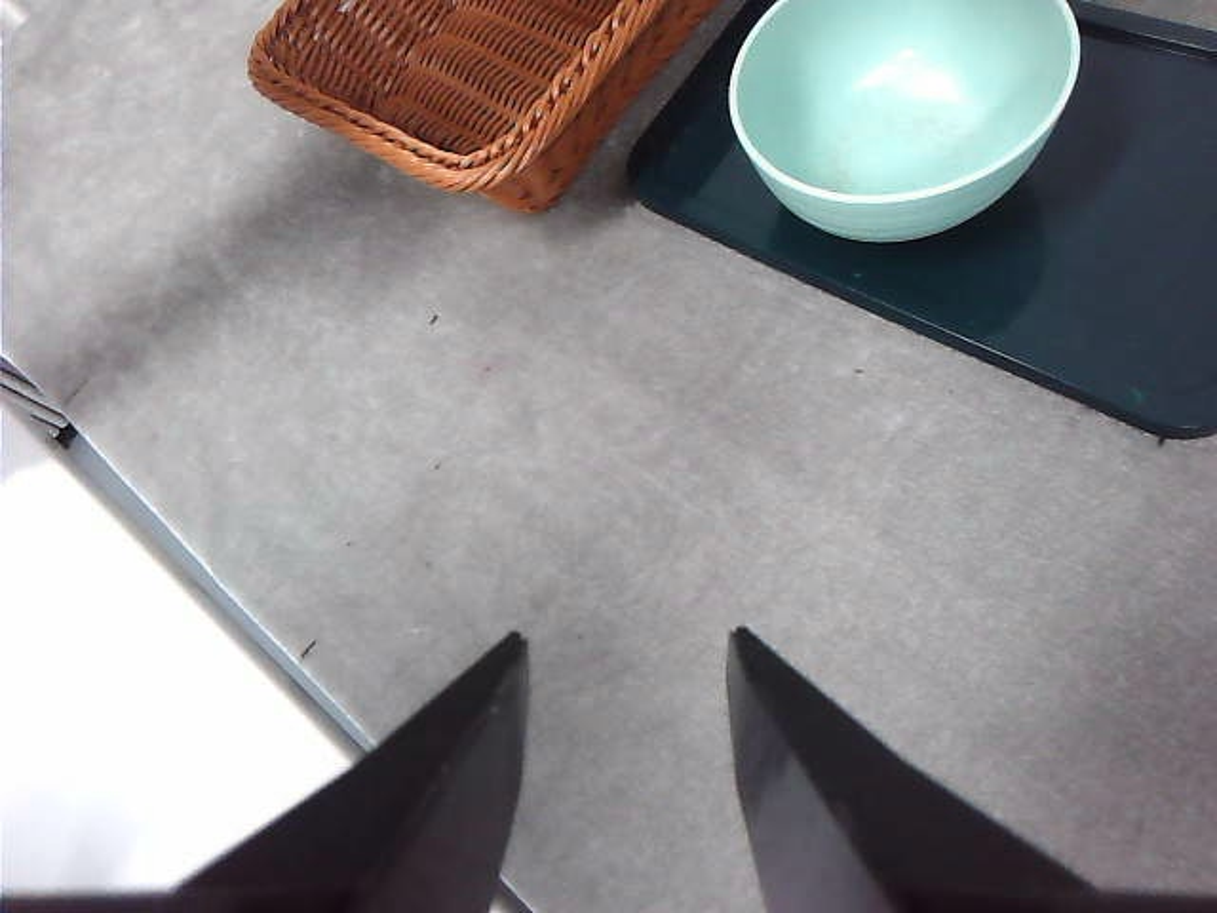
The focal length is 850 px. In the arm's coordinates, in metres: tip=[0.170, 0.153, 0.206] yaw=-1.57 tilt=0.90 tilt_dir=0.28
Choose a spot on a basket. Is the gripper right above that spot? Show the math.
Basket: pixel (480, 96)
Going straight down, the gripper lands at: (812, 797)
Gap right in the picture ≈ -0.132 m
Gap up in the picture ≈ 0.338 m
Picture right, in the arm's axes = (cos(yaw), sin(yaw)) = (cos(-1.57), sin(-1.57)) = (0.001, -1.000)
Picture up, in the arm's axes = (-sin(yaw), cos(yaw)) = (1.000, 0.001)
Move = gap right × picture right + gap up × picture up = -0.132 × (0.001, -1.000) + 0.338 × (1.000, 0.001) = (0.338, 0.132) m
Goal = tip + move = (0.170, 0.153) + (0.338, 0.132) = (0.508, 0.285) m
Distance to move = √(0.338² + 0.132²) = 0.363 m
Lined up (within 0.02 m)? 0.363 ≥ 0.02, so no
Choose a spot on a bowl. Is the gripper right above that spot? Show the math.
Bowl: pixel (888, 118)
Going straight down, the gripper lands at: (812, 797)
Gap right in the picture ≈ 0.061 m
Gap up in the picture ≈ 0.264 m
Picture right, in the arm's axes = (cos(yaw), sin(yaw)) = (cos(-1.57), sin(-1.57)) = (0.001, -1.000)
Picture up, in the arm's axes = (-sin(yaw), cos(yaw)) = (1.000, 0.001)
Move = gap right × picture right + gap up × picture up = 0.061 × (0.001, -1.000) + 0.264 × (1.000, 0.001) = (0.264, -0.061) m
Goal = tip + move = (0.170, 0.153) + (0.264, -0.061) = (0.434, 0.092) m
Distance to move = √(0.264² + (-0.061)²) = 0.271 m
Lined up (within 0.02 m)? 0.271 ≥ 0.02, so no
